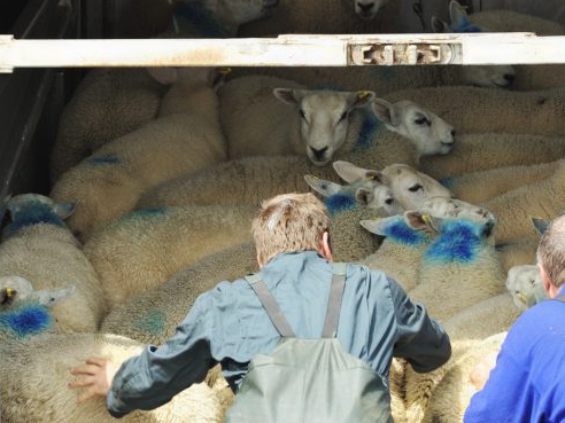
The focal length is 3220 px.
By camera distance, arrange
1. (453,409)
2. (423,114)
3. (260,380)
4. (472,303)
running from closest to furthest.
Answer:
(260,380) → (453,409) → (472,303) → (423,114)

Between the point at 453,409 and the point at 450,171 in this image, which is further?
the point at 450,171

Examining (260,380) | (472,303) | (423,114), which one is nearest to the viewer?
(260,380)

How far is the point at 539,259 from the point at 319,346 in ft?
3.46

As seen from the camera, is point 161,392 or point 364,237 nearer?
point 161,392

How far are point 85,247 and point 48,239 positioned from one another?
55 centimetres

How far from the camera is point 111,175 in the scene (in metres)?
18.2

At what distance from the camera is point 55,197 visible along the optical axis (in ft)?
59.1

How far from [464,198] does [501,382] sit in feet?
23.7

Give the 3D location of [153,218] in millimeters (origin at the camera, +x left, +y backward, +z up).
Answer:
(683, -17043, -37)

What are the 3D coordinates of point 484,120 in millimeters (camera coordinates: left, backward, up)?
(-1221, -19496, 550)

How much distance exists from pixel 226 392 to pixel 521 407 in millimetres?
3153

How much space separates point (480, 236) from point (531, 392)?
5.15m

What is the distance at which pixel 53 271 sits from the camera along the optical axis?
51.4 ft

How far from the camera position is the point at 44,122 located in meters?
20.2

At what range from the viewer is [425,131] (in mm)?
18453

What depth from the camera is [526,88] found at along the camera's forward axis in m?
20.3

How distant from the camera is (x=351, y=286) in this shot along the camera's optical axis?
10.8 m

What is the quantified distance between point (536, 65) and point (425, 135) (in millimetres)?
2161

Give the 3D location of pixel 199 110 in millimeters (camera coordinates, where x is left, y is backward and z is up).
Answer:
(519, -20082, 630)

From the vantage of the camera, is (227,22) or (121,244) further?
(227,22)

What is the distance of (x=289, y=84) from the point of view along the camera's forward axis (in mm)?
19999

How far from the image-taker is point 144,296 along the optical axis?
15552 millimetres
